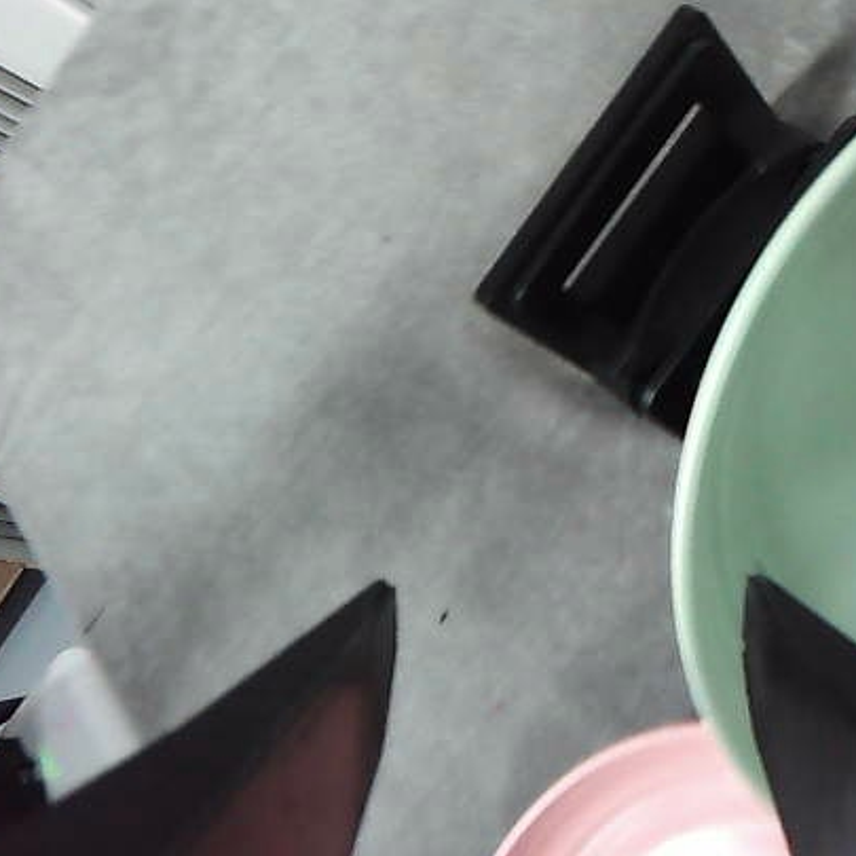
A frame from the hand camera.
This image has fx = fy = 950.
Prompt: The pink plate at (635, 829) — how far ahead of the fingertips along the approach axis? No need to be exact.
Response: 128 millimetres along the approach axis.

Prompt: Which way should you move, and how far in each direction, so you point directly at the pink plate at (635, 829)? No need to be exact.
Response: Slide 22 millimetres to the right and 171 millimetres down.

